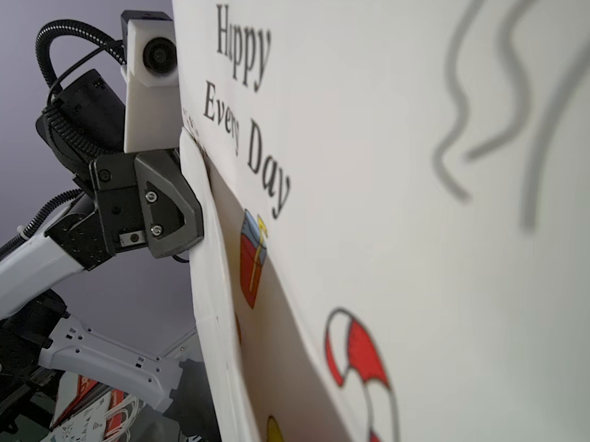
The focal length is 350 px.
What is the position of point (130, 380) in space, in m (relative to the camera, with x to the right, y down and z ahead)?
(-0.243, 0.219, 0.484)

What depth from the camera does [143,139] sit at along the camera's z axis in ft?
0.706

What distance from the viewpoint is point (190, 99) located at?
0.573 ft

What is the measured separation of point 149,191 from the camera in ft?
0.670

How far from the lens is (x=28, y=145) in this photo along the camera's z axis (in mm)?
621

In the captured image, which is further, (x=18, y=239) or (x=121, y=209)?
(x=18, y=239)

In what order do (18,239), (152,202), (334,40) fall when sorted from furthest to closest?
1. (18,239)
2. (152,202)
3. (334,40)

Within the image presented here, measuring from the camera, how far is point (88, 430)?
0.757 meters

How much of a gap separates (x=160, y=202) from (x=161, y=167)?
0.063 ft

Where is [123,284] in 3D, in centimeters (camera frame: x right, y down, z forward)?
(-39.7, 13.7, 77.2)

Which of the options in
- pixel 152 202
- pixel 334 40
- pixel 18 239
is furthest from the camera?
pixel 18 239

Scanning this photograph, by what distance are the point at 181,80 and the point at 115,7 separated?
559 mm

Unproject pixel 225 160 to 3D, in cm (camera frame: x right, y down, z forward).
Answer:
(-2.7, -2.1, 13.5)

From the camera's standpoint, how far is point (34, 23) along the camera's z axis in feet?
1.870

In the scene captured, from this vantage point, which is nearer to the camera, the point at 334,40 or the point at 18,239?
the point at 334,40

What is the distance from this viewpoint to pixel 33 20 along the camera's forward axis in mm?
568

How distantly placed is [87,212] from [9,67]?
47.9 cm

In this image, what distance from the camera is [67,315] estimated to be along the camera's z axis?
450 mm

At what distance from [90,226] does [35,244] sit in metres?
0.081

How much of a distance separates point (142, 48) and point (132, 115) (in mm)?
36

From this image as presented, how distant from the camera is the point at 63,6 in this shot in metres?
0.576

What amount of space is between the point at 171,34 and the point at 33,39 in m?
0.571
